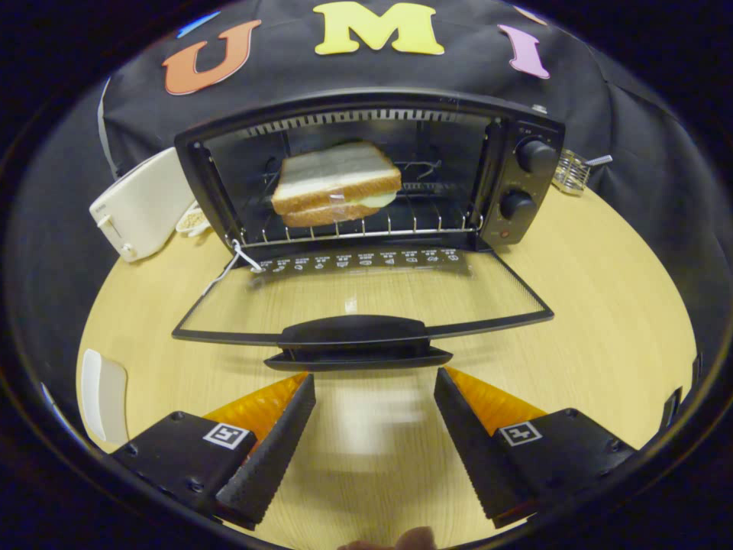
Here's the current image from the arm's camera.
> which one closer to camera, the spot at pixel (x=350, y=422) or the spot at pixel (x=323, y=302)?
The spot at pixel (x=350, y=422)
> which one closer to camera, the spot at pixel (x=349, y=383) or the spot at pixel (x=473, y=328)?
The spot at pixel (x=473, y=328)
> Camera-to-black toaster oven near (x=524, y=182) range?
18.0 centimeters
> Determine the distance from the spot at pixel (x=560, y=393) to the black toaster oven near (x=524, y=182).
23.6 centimeters
